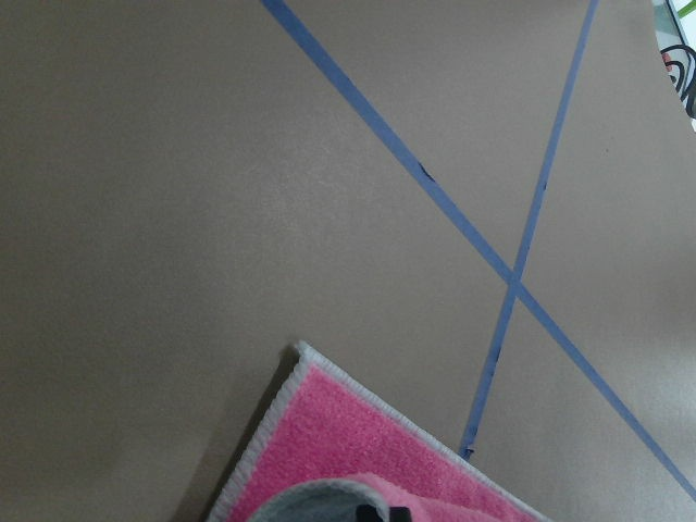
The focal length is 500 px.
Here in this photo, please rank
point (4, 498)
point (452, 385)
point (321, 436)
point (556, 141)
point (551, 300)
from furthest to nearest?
point (556, 141)
point (551, 300)
point (452, 385)
point (321, 436)
point (4, 498)

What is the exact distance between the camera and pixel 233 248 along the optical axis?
0.190m

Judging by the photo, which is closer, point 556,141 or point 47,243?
point 47,243

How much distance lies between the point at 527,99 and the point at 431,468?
250mm

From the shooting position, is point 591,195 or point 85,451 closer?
point 85,451

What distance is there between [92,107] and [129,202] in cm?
3.2

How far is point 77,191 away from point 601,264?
375mm

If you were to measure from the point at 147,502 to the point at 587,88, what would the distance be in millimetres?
424

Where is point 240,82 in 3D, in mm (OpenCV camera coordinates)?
(-42, -71, 199)

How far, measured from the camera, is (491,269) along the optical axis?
298 millimetres

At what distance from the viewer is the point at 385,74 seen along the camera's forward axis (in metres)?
0.254

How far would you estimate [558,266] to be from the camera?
1.154 feet

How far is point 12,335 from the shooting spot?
14.2 centimetres

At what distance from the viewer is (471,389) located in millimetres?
274

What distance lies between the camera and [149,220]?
0.558 ft

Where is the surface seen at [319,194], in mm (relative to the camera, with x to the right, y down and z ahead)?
(-12, -30, 219)

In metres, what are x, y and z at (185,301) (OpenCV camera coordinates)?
(-0.056, 0.013, 0.176)

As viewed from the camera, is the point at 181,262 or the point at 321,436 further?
the point at 321,436

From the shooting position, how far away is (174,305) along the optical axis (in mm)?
173

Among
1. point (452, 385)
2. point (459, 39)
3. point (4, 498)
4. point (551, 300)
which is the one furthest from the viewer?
point (551, 300)

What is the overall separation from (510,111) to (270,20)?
0.600 feet

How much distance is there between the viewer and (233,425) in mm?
183

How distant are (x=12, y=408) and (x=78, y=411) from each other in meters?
0.017
